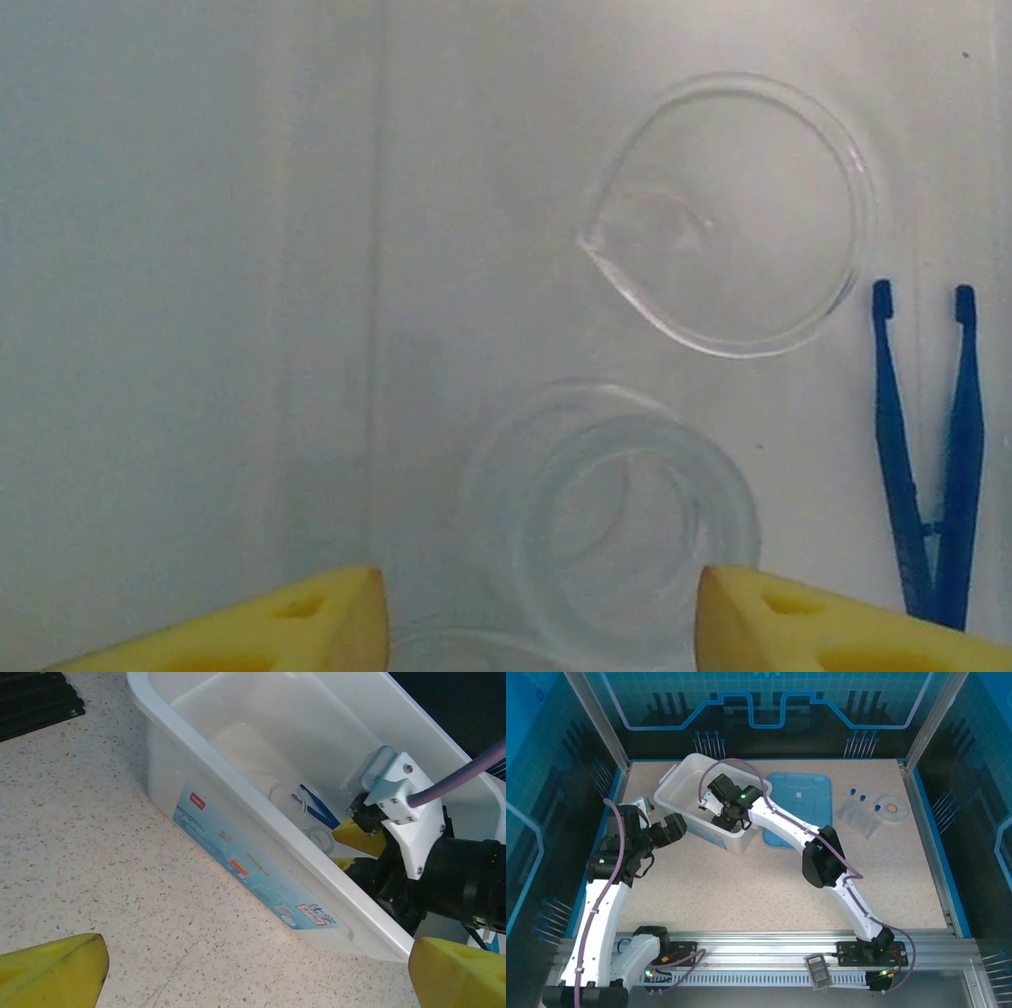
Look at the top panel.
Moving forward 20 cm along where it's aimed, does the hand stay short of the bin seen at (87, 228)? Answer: No
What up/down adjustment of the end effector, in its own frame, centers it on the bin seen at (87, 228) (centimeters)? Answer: Up: 1.3 cm
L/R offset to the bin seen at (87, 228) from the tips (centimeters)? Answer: Left: 10.1 cm
